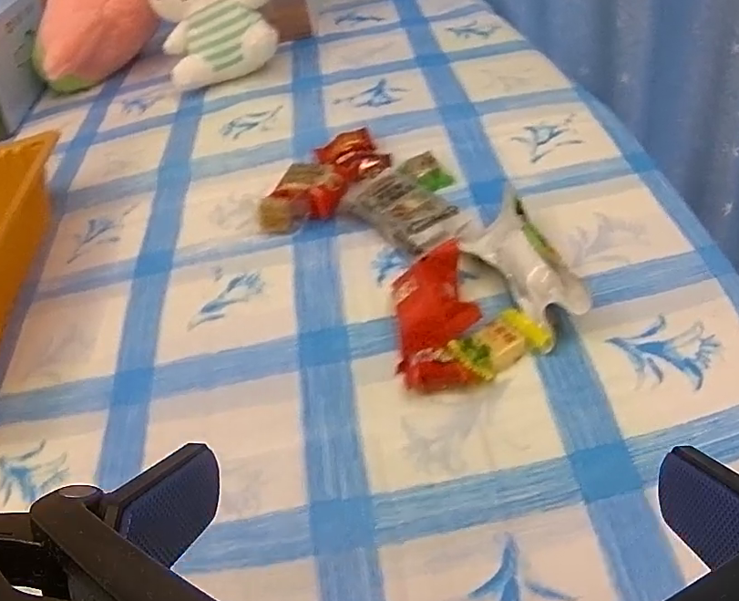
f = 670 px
Query: Figure out whether the surface at column 66, row 572 or the surface at column 521, row 468 is nearer the camera.
Result: The surface at column 66, row 572.
Query: Next: the surface at column 25, row 43 or the surface at column 615, row 567, which is closer to the camera?
Result: The surface at column 615, row 567.
Query: i need the depth for the surface at column 184, row 94
(Unit: centimetres)
Result: Around 65.7 centimetres.
Query: So how far away from us is the surface at column 689, row 307 in this picture in centimetres?
Result: Around 34.4 centimetres.
Query: What distance separates the surface at column 578, row 554 from the camera in centimetres?
Result: Around 26.0 centimetres.
Query: Measure how far the surface at column 66, row 572 and the surface at column 689, row 307 are from each other. (Unit: centimetres)
Result: Around 34.3 centimetres.
